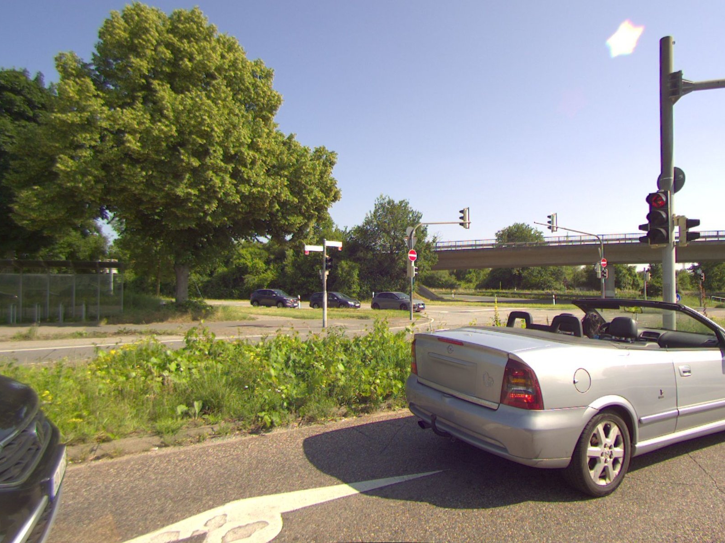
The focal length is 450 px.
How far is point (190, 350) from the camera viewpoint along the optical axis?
6556 mm

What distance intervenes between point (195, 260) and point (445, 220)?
44.8ft

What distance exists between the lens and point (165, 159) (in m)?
18.3

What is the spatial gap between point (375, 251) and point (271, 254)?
13346 mm

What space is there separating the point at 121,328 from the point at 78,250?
19146mm

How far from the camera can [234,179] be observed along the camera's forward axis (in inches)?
766

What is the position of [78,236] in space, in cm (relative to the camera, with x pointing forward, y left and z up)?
(3231, 1967, 231)

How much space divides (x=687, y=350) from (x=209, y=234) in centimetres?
2167

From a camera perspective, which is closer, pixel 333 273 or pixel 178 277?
pixel 178 277

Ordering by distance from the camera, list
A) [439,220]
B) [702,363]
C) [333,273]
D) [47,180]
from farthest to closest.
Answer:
[333,273] > [439,220] > [47,180] > [702,363]

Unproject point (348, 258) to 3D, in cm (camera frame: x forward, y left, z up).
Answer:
(4968, 151, 135)

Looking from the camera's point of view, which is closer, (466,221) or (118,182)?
(118,182)

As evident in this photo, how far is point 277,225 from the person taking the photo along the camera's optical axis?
24.4 meters

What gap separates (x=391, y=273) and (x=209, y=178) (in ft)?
124

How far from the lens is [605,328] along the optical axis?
161 inches

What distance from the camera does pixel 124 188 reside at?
18.7 m

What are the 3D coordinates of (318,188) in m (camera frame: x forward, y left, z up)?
(22.84, 2.18, 4.04)

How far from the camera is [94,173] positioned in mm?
18103

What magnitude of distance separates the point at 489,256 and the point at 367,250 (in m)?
17.6

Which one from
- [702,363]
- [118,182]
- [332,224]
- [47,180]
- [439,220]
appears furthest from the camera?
[332,224]

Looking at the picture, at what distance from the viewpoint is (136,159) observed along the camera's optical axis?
21206mm

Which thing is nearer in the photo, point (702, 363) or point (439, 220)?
point (702, 363)

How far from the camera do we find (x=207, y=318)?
21.1 meters
